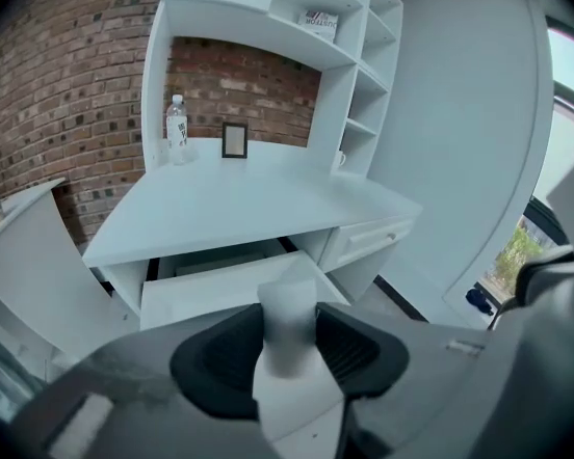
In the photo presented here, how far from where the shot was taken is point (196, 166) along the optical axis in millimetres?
436

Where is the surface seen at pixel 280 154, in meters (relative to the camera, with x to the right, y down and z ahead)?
(-0.033, -0.373, 0.726)

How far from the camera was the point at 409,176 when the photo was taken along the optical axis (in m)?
0.827

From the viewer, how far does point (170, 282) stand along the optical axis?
0.230 meters

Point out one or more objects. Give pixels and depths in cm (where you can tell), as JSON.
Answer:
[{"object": "water bottle", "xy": [177, 126]}, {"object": "desk drawer", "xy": [223, 286], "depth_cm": 29.0}]

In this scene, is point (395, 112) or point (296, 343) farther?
point (395, 112)

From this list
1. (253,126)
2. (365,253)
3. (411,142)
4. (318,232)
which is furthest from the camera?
(411,142)

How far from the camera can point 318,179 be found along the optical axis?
20.99 inches

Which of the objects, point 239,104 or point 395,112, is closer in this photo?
point 239,104

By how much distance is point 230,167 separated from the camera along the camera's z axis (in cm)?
47.8

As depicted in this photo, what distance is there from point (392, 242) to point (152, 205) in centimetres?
76.1

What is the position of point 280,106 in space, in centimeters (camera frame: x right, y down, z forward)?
(-3.1, -61.0, 65.1)

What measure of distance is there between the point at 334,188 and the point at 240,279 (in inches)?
14.81

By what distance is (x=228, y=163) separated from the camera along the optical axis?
52.1cm

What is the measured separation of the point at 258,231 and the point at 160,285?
0.671 ft

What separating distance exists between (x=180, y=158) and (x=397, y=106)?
1267 mm

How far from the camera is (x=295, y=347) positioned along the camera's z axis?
0.339 feet

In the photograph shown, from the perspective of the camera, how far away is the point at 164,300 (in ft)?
0.776
